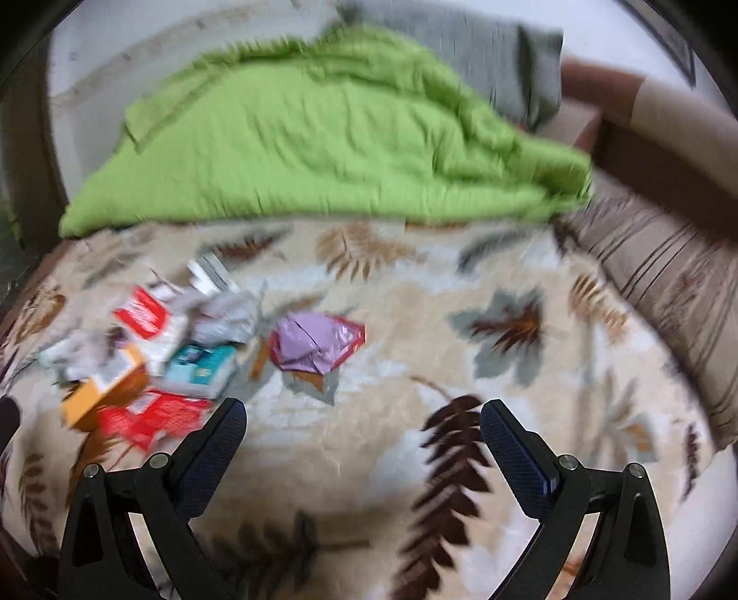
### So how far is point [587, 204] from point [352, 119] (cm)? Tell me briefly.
distance from point [587, 204] to point [352, 119] is roughly 51.2 cm

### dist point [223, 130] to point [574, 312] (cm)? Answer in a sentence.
The real-world distance between point [223, 130] and point [574, 312] is approximately 66.5 cm.

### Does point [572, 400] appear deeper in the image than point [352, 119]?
no

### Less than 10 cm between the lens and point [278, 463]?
no

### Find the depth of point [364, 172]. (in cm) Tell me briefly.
Measured from the camera, point [364, 172] is 45.3 cm away.

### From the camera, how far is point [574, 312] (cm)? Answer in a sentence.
Seen from the camera, point [574, 312] lies at a depth of 29.7 cm.

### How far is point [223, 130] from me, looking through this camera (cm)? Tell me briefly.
The photo places point [223, 130] at a depth of 41.2 cm.

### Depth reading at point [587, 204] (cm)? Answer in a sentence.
As far as I can tell, point [587, 204] is 41.3 cm from the camera.

